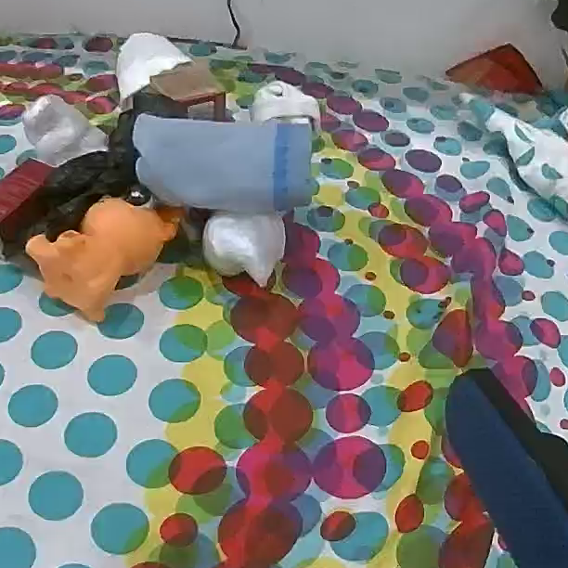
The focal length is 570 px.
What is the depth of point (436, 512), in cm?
20.7
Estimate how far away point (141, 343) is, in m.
0.28
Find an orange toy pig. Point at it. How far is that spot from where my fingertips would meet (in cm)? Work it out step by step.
Where the fingertips would meet: pixel (210, 364), depth ≈ 12.9 cm
Orange toy pig: pixel (122, 237), depth ≈ 28.7 cm
Forward = object depth − fingertip depth = 28.7 − 12.9 = 15.8 cm
Right of the fingertips ≈ -4.3 cm
Down from the fingertips ≈ -2.1 cm
Distance = √(forward² + right² + down²) = √(15.8² + (-4.3)² + (-2.1)²) = 16.5 cm
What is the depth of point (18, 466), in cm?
23.0
